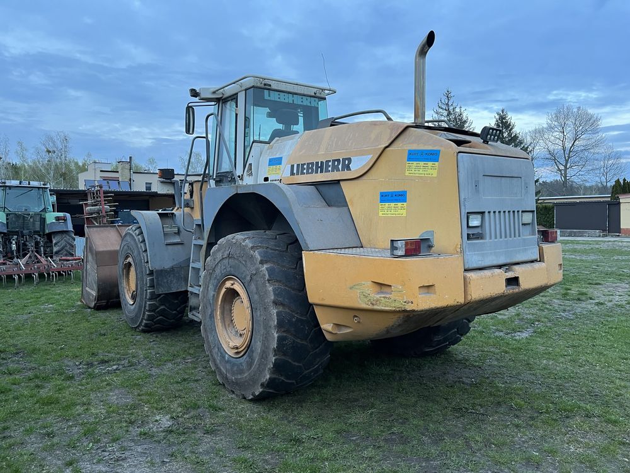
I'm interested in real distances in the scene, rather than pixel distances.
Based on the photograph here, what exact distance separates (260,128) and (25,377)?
10.6 feet

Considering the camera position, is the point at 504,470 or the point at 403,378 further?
the point at 403,378

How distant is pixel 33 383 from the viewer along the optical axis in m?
4.62

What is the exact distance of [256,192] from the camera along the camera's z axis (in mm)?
4176

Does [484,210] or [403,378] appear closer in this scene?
[484,210]

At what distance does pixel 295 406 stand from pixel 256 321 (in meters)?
0.75

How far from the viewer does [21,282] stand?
11555mm

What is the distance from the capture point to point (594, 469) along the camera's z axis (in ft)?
10.2

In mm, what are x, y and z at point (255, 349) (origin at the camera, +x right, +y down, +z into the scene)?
(-455, 860, 3955)

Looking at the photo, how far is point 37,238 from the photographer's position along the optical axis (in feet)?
44.4

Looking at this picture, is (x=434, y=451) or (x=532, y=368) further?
(x=532, y=368)

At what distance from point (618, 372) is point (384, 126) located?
3.30 meters

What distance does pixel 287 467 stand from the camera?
3123mm

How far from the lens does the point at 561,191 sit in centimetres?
5825

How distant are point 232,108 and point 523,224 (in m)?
3.16

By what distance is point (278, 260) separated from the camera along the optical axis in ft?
12.7

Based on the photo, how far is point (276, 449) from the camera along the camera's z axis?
3.35 meters

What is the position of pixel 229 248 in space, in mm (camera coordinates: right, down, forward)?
(-701, 101, 4250)

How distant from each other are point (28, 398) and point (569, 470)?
404 cm

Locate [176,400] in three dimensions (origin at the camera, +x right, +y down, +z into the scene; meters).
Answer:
(-1.12, 1.33, 4.18)

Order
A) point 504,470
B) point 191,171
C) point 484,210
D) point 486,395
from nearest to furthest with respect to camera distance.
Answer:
point 504,470
point 484,210
point 486,395
point 191,171

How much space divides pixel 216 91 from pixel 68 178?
52360 millimetres

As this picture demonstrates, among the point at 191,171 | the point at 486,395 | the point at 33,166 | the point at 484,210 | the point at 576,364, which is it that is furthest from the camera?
the point at 33,166
